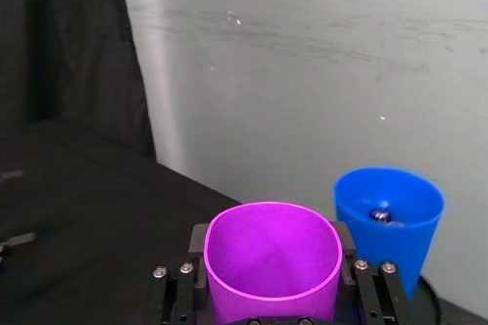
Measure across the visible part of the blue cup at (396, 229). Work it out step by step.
Actual size ~ 5.4 cm
Opposite edges: (336, 208), (431, 242)
Size in pixels = sqrt((431 - 336)**2 + (242 - 208)**2) = 101 px
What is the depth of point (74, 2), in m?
0.82
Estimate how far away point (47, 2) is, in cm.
77.9
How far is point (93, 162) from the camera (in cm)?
63.8
